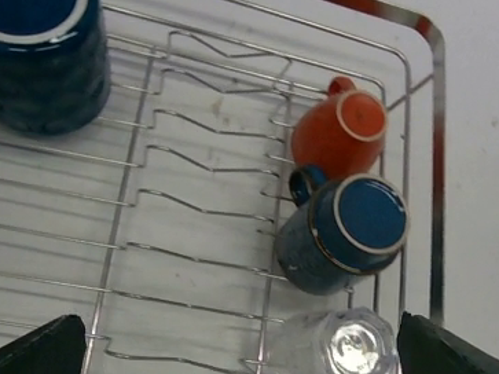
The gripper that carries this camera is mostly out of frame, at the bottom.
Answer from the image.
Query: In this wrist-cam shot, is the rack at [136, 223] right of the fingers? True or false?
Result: False.
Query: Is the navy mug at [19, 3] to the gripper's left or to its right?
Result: Left, no doubt.
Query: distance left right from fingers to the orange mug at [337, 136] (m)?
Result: For the orange mug at [337, 136]: 0.057 m right.
